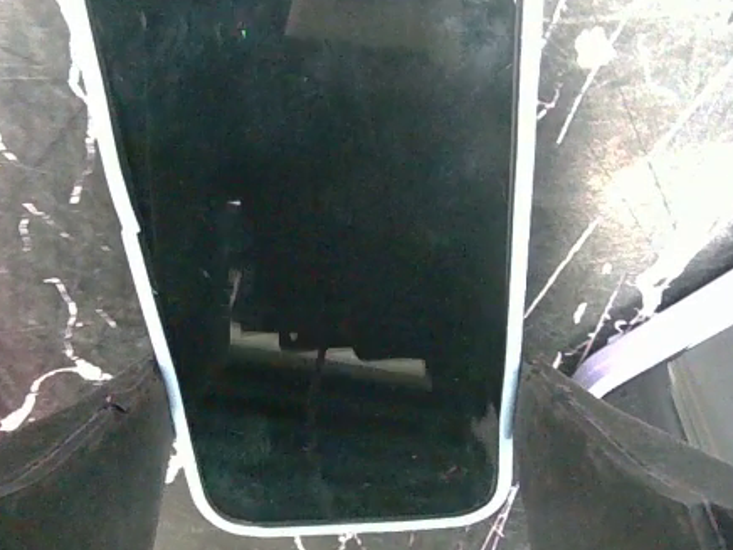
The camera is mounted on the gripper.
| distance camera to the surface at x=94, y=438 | 3.8 in |
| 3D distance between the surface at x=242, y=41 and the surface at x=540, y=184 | 2.5 in |
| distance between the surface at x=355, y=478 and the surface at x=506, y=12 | 3.9 in |
